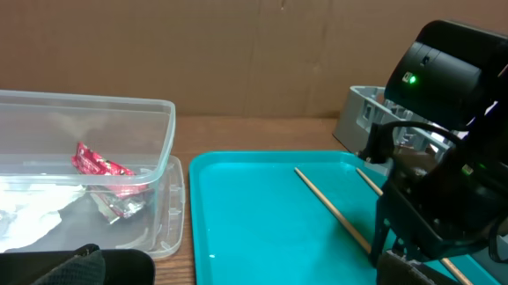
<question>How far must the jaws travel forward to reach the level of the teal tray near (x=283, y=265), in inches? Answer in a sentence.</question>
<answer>Only counting the approach direction, the teal tray near (x=283, y=265) is forward of the fingertip plane by 5.8 in.</answer>
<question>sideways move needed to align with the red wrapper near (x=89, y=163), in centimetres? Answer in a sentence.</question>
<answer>I need to move sideways to line up with the red wrapper near (x=89, y=163), and the move is 19.8 cm to the left.</answer>
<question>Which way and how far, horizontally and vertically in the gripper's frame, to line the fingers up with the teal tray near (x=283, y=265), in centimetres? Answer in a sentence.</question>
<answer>In the end effector's frame, pointing the fingers straight at the teal tray near (x=283, y=265) calls for a shift of 4.2 cm to the right and 15.6 cm down.</answer>
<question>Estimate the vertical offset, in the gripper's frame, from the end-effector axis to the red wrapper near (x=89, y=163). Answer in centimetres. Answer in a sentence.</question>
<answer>The up/down move of the end effector in its own frame that lines it up with the red wrapper near (x=89, y=163) is 9.4 cm down.</answer>
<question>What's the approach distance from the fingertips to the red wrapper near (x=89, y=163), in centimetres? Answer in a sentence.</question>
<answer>In the pointing direction, the distance still to close between the jaws and the red wrapper near (x=89, y=163) is 25.5 cm.</answer>
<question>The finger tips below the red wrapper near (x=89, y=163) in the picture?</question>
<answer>Yes.</answer>
